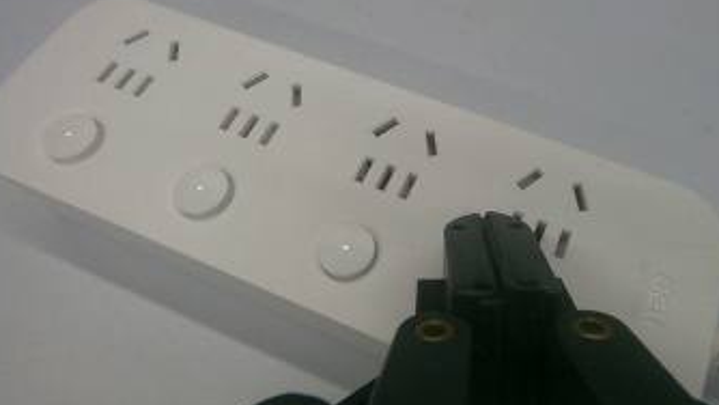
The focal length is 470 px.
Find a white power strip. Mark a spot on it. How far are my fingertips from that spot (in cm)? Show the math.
Where the fingertips would meet: at (469, 251), depth ≈ 11.2 cm
White power strip: at (291, 175), depth ≈ 12.7 cm
Forward = object depth − fingertip depth = 12.7 − 11.2 = 1.5 cm
Right of the fingertips ≈ -4.7 cm
Down from the fingertips ≈ -2.0 cm
Distance = √(forward² + right² + down²) = √(1.5² + (-4.7)² + (-2.0)²) = 5.3 cm
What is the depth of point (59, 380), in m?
0.135
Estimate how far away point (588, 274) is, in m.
0.116
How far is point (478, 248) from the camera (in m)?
0.087
